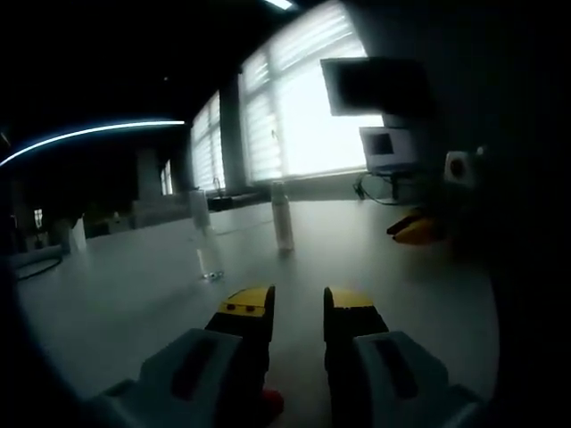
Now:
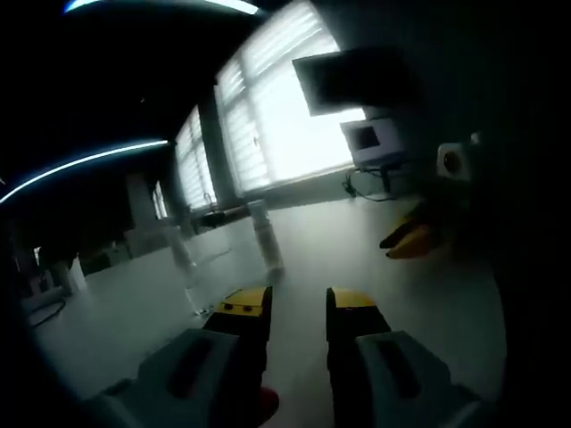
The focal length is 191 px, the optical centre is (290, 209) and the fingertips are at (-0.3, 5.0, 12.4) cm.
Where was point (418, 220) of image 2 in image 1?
[423, 215]
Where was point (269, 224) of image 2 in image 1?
[287, 203]
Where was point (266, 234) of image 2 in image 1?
[282, 211]
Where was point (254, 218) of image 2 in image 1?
[273, 196]
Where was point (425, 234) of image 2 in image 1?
[428, 225]
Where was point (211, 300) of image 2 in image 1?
[220, 269]
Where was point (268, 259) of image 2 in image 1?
[280, 235]
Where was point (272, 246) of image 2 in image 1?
[286, 224]
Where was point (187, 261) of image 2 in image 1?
[207, 223]
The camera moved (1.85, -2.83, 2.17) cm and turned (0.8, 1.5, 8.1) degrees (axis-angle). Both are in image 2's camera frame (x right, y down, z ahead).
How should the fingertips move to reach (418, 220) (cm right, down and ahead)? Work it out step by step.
Match in image 1: (423, 215)
Lens distortion: too large to triangulate
Depth by eye ≈ 19.8 cm
Right of the camera ≈ 16.0 cm
Down from the camera ≈ 1.4 cm
From the fingertips = (right, down, depth) − fingertips = (16.0, 1.4, 19.8) − (-0.3, 5.0, 12.4) = (16.3, -3.6, 7.4) cm
Between the fingers? no
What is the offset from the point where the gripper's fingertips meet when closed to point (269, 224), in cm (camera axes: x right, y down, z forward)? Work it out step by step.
Match in image 1: (287, 203)
Lens distortion: small
With the camera's turn undone = (287, 203) rotated by (-0.8, -1.5, -8.1) degrees = (281, 206)
Shift in y = 206 − 224 = -18 px
Pixels from centre = 206 − 209 = -3 px
Depth = (focal length × move down − pixels from centre × move ahead) / shift = (191 × (-2.83) − (-3) × 2.17) / (-18) = (-540.53 − (-6.51)) / (-18) = -534.02 / (-18) = 29.7 cm
Right of the camera = (x − centre x) × depth / focal length = (269 − 290) × 29.7 / 191 = -3.3 cm
Down from the camera = (y − centre y) × depth / focal length = (224 − 209) × 29.7 / 191 = 2.3 cm
From the fingertips = (right, down, depth) − fingertips = (-3.3, 2.3, 29.7) − (-0.3, 5.0, 12.4) = (-3.0, -2.7, 17.3) cm
Between the fingers? no
